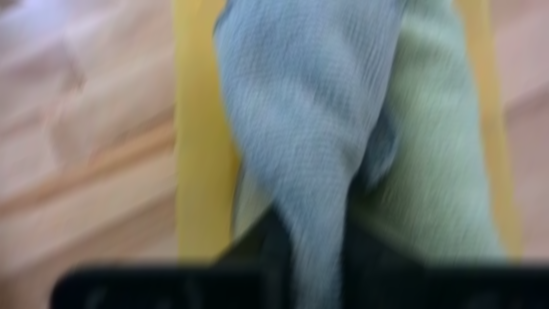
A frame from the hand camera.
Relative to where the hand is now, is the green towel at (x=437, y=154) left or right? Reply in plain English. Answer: With the gripper as reference, the green towel at (x=437, y=154) sits to the right.
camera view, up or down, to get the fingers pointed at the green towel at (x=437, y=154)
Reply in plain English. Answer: To face the green towel at (x=437, y=154) head-on, the arm should shift in its camera frame up.
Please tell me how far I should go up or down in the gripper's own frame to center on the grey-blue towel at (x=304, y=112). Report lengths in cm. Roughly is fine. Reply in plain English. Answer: Measured in the wrist cam image, the grey-blue towel at (x=304, y=112)'s vertical distance from the end effector's aim line is 4 centimetres up.
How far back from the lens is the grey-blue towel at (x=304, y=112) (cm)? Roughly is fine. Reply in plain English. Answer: The grey-blue towel at (x=304, y=112) has a depth from the camera of 7 centimetres.
